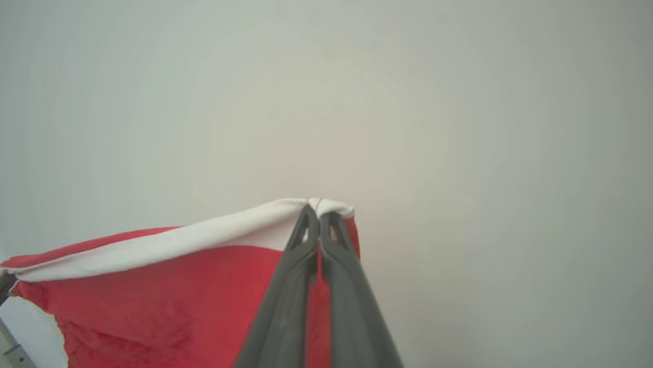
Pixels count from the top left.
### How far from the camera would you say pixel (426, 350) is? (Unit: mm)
Approximately 452mm.

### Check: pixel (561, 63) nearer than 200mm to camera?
No

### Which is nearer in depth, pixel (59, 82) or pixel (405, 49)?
Pixel (405, 49) is closest.

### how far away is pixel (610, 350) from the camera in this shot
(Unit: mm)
The camera is 300mm from pixel (610, 350).

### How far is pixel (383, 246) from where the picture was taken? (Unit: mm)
Depth: 441mm.

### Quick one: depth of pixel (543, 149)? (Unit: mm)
Estimated at 350mm.

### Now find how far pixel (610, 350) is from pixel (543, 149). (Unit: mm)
About 293mm apart.

